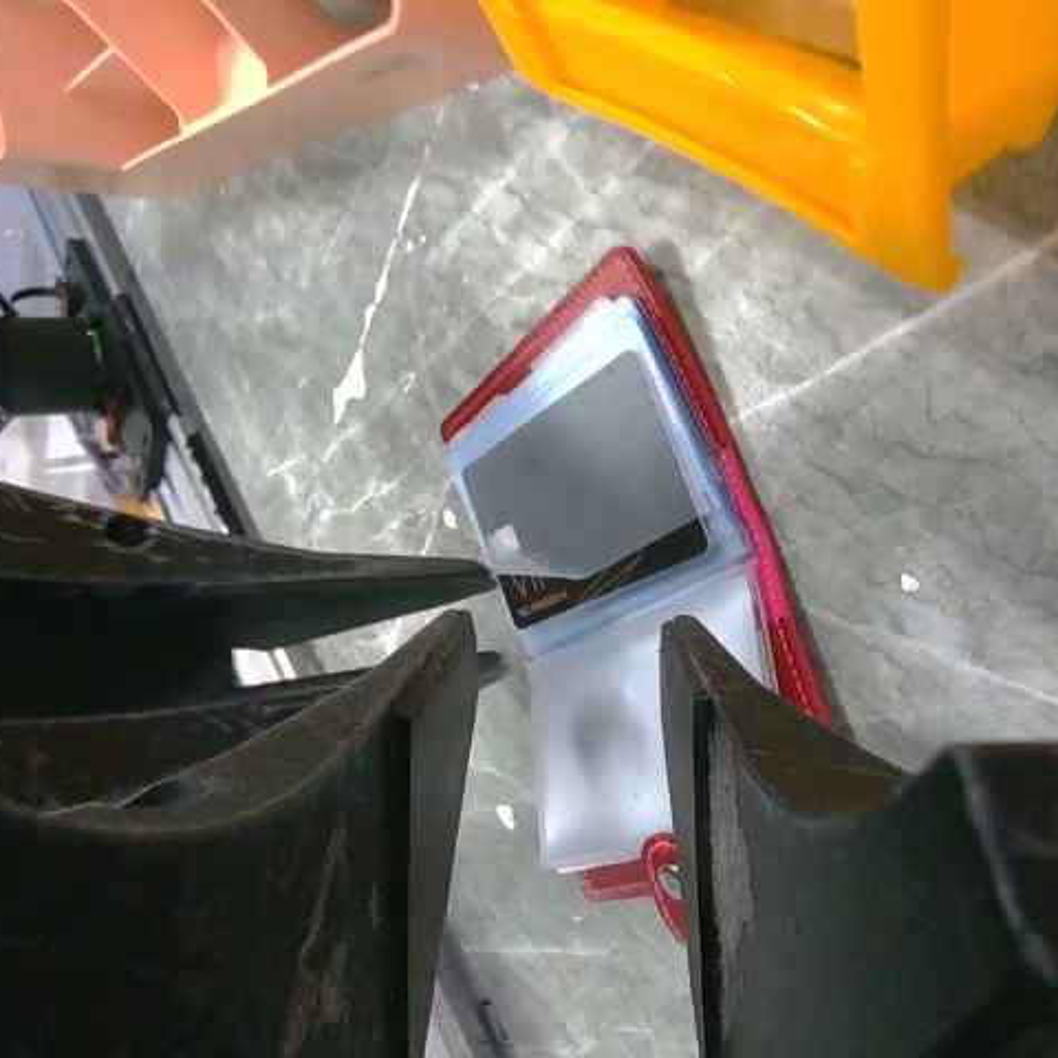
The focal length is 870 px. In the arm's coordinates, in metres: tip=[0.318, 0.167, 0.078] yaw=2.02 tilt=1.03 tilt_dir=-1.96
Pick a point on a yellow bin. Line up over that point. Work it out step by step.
Yellow bin: pixel (856, 133)
Spot straight below the gripper: (824, 558)
Error right in the image ≈ 0.032 m
Error up in the image ≈ 0.078 m
Image right, in the arm's axes = (cos(yaw), sin(yaw)) = (cos(2.02), sin(2.02)) = (-0.434, 0.901)
Image up, in the arm's axes = (-sin(yaw), cos(yaw)) = (-0.901, -0.434)
Move = error right * image right + error up * image up = 0.032 * (-0.434, 0.901) + 0.078 * (-0.901, -0.434) = (-0.084, -0.005) m
Target = tip + move = (0.318, 0.167) + (-0.084, -0.005) = (0.234, 0.162) m
Length of the move = sqrt((-0.084)^2 + (-0.005)^2) = 0.084 m
Lined up before the move (within 0.02 m)? 0.084 >= 0.02, so no
